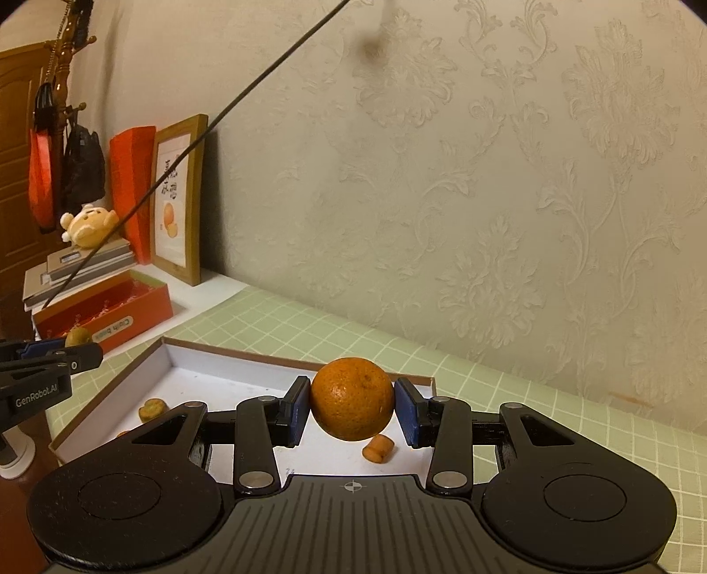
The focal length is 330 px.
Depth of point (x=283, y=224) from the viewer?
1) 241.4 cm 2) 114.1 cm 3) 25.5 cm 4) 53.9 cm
4
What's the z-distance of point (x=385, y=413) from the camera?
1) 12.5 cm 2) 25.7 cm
1
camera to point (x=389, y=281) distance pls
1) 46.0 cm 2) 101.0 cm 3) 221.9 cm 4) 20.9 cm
1
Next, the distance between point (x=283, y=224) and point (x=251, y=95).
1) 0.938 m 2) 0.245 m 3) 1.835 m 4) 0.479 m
2
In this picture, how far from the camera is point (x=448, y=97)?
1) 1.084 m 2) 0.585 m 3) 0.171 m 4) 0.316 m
4
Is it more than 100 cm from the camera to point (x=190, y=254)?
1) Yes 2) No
2
